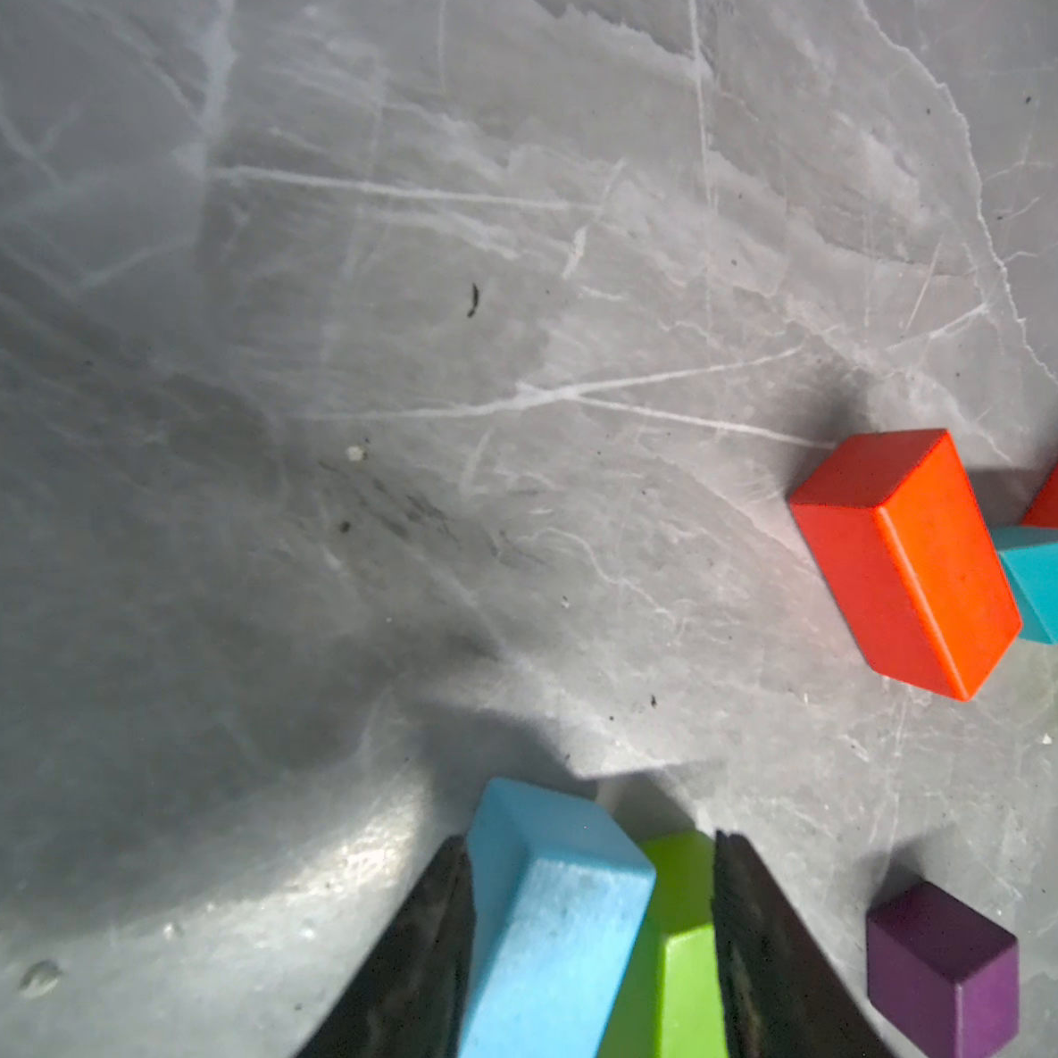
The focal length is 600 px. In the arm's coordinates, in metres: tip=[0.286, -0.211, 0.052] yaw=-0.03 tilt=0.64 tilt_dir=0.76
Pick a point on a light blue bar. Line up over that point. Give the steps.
Light blue bar: pixel (554, 925)
Spot straight below the gripper: (574, 820)
Gap right in the image: about -0.007 m
Gap up in the image: about -0.012 m
Image right, in the arm's axes = (cos(yaw), sin(yaw)) = (cos(-0.03), sin(-0.03)) = (1.000, -0.030)
Image up, in the arm's axes = (-sin(yaw), cos(yaw)) = (0.030, 1.000)
Move = gap right * image right + gap up * image up = -0.007 * (1.000, -0.030) + (-0.012) * (0.030, 1.000) = (-0.007, -0.012) m
Target = tip + move = (0.286, -0.211) + (-0.007, -0.012) = (0.279, -0.223) m
Distance to move = sqrt((-0.007)^2 + (-0.012)^2) = 0.014 m
Lined up already (within 0.02 m)? 0.014 < 0.02, so yes
